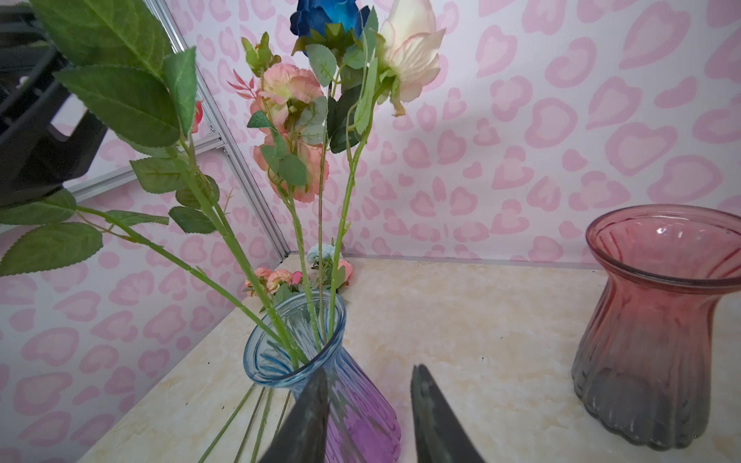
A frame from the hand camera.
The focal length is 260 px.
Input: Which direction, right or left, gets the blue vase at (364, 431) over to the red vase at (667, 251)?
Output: right
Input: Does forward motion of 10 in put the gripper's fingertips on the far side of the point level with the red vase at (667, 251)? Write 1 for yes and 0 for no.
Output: 1
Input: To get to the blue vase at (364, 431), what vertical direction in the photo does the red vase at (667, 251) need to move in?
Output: down
